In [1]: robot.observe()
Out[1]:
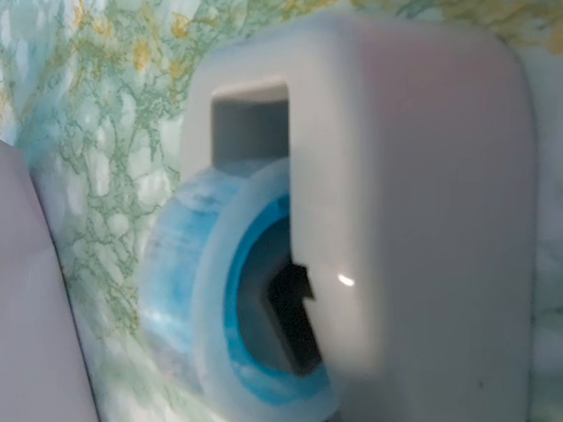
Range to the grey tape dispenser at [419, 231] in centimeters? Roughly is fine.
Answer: about 8 centimetres
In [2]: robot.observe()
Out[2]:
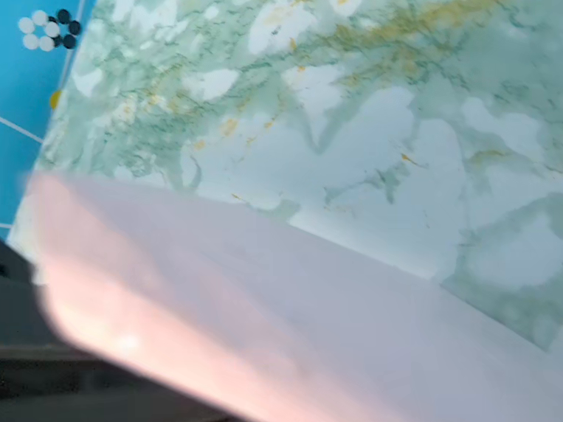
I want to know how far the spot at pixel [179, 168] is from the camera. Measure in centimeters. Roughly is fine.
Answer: about 37 centimetres
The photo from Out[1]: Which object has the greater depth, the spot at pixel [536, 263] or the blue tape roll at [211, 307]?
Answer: the spot at pixel [536, 263]
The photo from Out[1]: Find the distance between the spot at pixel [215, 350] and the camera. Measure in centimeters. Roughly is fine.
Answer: about 8 centimetres
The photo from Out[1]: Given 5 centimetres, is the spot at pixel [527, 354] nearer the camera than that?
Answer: nope
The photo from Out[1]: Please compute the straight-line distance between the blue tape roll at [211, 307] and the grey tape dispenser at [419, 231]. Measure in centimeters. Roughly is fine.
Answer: about 3 centimetres
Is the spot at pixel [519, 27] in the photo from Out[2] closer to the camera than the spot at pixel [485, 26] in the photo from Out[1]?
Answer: nope
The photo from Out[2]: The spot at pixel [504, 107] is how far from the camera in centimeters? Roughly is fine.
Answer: about 22 centimetres
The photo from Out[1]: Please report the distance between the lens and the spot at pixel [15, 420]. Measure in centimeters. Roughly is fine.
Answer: about 26 centimetres
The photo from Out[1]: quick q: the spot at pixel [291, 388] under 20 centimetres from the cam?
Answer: yep
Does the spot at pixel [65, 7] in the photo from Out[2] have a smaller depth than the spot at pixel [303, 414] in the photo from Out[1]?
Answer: nope
